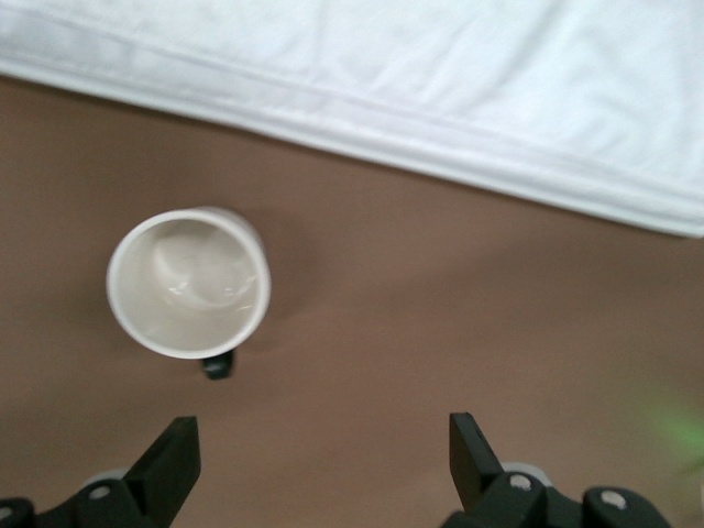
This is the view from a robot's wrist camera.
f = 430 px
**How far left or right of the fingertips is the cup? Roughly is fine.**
Left by 4 inches.

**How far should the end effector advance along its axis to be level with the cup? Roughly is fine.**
Roughly 7 inches.

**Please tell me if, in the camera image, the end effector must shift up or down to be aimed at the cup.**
Up.

